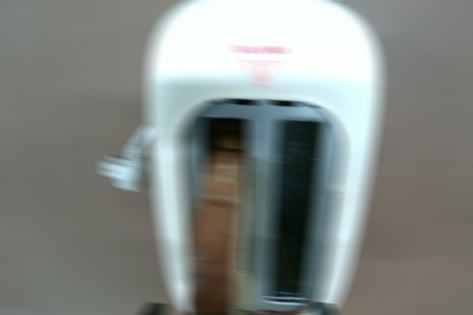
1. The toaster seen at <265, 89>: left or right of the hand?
right
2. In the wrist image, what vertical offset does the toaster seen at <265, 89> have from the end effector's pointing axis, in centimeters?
up 11.7 cm
